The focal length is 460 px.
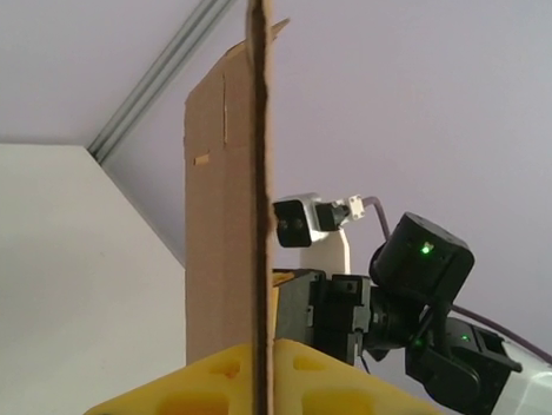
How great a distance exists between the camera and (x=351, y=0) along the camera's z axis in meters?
0.75

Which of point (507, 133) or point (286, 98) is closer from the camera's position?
point (507, 133)

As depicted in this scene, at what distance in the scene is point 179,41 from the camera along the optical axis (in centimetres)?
83.4

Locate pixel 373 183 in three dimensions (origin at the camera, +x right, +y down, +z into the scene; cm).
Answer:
(16.6, -4.1, 79.0)

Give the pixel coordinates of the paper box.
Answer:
(224, 243)

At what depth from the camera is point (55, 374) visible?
483 mm

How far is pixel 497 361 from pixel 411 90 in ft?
1.60

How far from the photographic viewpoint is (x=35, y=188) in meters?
0.67

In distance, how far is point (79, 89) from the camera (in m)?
0.74

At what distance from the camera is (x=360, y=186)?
31.39 inches

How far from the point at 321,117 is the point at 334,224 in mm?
450

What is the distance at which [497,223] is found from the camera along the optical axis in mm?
741

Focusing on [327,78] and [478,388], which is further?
[327,78]

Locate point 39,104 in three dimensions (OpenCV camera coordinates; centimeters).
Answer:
(-36.8, -16.0, 69.8)

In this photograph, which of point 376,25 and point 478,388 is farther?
point 376,25

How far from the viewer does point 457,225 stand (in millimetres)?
760

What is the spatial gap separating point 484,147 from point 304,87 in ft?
1.01

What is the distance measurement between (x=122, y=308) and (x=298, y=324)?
1.219ft
